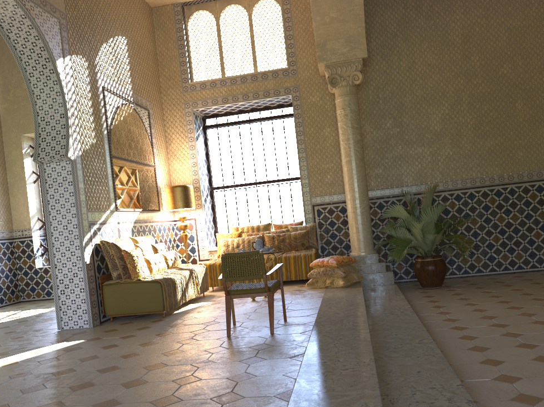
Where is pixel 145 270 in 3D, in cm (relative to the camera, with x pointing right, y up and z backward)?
(-250, -133, -970)

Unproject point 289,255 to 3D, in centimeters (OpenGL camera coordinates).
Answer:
(44, -130, -1220)

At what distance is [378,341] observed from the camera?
6.64m

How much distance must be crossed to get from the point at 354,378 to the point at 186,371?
1968 mm

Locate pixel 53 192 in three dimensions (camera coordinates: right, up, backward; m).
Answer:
(-4.04, 0.21, -9.15)

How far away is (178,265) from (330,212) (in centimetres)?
433

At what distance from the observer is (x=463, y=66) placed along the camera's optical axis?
42.3 feet

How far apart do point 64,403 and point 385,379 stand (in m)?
3.27

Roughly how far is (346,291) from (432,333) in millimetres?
2812

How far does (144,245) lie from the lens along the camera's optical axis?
10598 mm

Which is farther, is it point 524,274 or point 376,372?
point 524,274

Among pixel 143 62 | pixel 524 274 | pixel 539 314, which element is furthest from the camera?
pixel 143 62

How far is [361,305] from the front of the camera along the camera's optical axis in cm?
842

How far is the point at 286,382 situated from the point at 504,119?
34.6ft

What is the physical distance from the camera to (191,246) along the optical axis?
13.9 metres

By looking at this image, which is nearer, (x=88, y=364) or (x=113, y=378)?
(x=113, y=378)

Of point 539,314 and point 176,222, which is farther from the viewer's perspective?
point 176,222

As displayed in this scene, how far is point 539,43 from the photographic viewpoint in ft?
41.4

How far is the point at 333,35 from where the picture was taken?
40.2 ft

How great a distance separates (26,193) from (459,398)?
13.9 metres

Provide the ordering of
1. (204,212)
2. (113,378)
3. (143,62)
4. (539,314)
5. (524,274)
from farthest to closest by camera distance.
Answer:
(204,212), (143,62), (524,274), (539,314), (113,378)

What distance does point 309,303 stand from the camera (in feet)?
30.1

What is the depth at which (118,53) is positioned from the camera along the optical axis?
458 inches
